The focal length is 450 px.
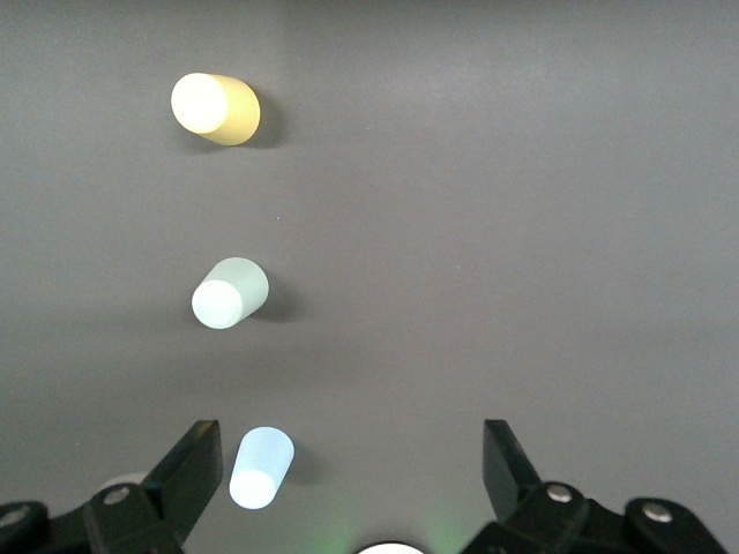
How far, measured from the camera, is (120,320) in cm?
58.1

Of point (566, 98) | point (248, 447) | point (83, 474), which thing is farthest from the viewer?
point (83, 474)

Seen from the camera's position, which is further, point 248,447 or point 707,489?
point 707,489

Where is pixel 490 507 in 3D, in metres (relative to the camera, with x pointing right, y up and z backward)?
(0.175, -0.341, -0.661)

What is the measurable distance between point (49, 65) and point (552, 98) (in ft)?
1.90

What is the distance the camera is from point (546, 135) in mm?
528

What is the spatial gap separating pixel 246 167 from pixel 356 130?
0.454 feet

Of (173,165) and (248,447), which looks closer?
(173,165)

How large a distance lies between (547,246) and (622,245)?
96 mm

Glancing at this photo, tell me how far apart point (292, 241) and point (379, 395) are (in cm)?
23.9

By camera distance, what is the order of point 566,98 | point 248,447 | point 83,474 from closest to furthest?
point 566,98, point 248,447, point 83,474

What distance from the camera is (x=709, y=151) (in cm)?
53.4

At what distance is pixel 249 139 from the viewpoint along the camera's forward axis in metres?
0.53

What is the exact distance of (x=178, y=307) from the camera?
57.8 cm

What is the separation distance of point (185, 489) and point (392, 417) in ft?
1.71

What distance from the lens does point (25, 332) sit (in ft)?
1.91

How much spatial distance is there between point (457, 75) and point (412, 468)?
20.68 inches

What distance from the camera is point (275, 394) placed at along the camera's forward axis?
611 millimetres

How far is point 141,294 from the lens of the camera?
1.881 feet

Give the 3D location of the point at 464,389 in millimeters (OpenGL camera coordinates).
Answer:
(126, -152, -612)

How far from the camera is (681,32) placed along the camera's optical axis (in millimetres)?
501

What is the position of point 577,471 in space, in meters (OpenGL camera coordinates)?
(0.300, -0.282, -0.648)

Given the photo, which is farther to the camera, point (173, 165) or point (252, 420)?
point (252, 420)
